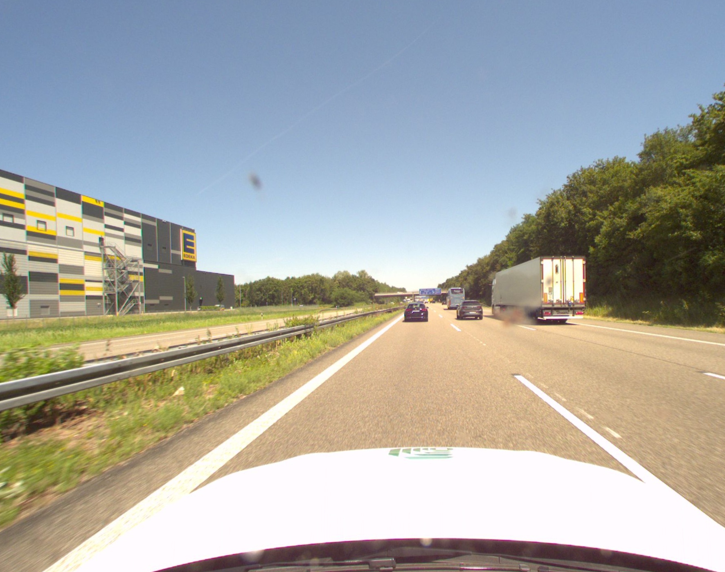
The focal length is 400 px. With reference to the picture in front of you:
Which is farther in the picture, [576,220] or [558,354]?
[576,220]

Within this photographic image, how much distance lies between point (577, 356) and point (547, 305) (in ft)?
39.7

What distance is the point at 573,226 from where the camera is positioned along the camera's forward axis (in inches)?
1684

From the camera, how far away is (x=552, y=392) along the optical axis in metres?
6.04

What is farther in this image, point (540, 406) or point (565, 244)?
point (565, 244)

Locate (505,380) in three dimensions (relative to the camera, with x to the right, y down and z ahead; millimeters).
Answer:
(2650, 1748, 7072)

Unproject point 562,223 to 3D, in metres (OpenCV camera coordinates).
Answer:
(22.88, -7.13, 43.36)

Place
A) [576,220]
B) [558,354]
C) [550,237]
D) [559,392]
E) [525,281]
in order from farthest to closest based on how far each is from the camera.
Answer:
[550,237] > [576,220] > [525,281] > [558,354] > [559,392]

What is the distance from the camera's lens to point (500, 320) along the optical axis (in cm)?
2835

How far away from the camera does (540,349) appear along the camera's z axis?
11.3m

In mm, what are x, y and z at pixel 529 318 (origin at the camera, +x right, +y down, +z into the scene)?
(10758, 2101, 24506)

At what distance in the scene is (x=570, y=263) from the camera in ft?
67.7

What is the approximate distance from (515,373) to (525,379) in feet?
2.16

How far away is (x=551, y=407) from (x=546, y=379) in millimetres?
1922

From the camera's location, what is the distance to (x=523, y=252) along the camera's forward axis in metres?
62.0

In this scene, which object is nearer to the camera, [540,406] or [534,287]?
[540,406]

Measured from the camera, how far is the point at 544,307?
2127 centimetres

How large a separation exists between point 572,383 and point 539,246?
170 ft

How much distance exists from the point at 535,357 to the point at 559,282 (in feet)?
42.1

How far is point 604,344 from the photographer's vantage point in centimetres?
1204

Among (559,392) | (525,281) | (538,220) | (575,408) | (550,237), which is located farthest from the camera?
(538,220)

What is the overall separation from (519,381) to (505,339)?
8.10 meters

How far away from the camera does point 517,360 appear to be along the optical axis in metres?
9.27
